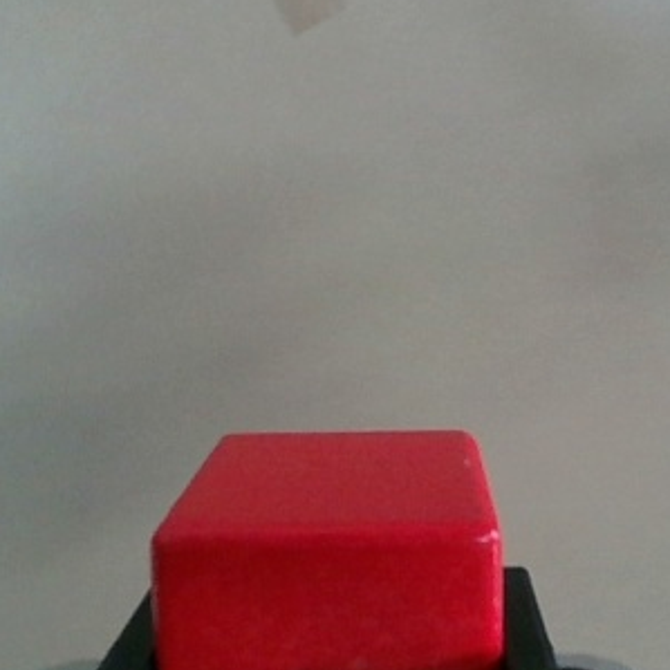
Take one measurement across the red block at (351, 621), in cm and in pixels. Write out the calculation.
True size ≈ 4.9 cm
Edges: (155, 621), (500, 621)
Apparent size = 500 − 155 = 345 px
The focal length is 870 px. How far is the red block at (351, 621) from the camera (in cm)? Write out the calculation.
Distance from the camera = focal length × true size ÷ apparent size = 870 × 4.9 ÷ 345 = 12.4 cm
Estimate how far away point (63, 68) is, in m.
0.339
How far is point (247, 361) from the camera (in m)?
0.379
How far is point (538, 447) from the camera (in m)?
0.399
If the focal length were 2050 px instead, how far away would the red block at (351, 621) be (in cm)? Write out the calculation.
Distance from the camera = focal length × true size ÷ apparent size = 2050 × 4.9 ÷ 345 = 29.1 cm
